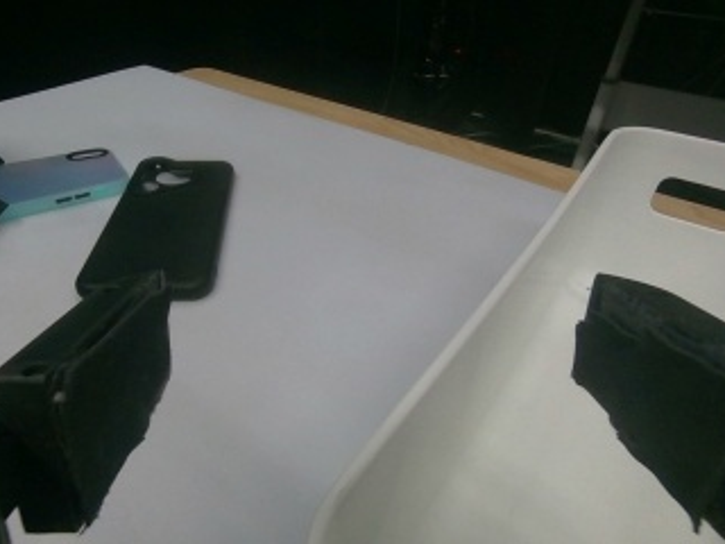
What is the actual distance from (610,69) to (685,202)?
122.6 cm

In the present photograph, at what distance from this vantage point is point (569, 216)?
0.210 m

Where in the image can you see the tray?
[524,316]

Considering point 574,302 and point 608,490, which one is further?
point 574,302

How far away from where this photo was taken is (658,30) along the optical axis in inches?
58.99

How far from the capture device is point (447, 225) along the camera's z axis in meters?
0.358

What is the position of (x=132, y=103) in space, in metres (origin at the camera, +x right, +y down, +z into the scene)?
(-0.251, -0.184, 0.517)

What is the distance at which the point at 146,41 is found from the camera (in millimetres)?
1349

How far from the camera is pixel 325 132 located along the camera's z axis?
481mm

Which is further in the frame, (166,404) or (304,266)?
(304,266)

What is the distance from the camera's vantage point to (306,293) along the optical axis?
11.29 inches

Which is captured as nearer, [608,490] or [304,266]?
[608,490]

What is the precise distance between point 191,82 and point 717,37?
1.563 metres

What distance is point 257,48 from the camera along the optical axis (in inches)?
60.42

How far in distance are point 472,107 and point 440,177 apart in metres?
1.947

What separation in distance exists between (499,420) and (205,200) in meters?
0.240

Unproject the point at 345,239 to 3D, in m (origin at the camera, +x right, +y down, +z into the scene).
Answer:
(-0.012, -0.022, 0.335)

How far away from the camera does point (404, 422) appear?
0.364 ft
